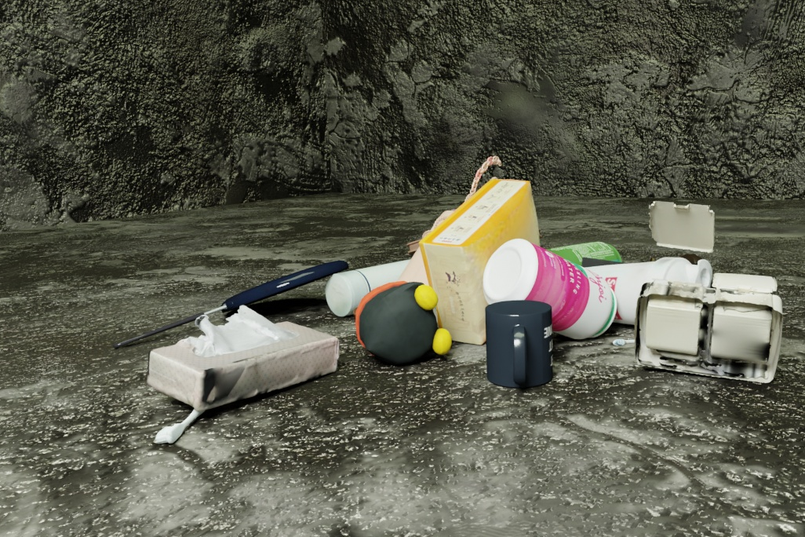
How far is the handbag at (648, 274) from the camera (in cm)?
108.8
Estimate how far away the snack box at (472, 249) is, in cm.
94.9
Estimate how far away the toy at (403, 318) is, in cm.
85.2
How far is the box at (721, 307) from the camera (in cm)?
74.9
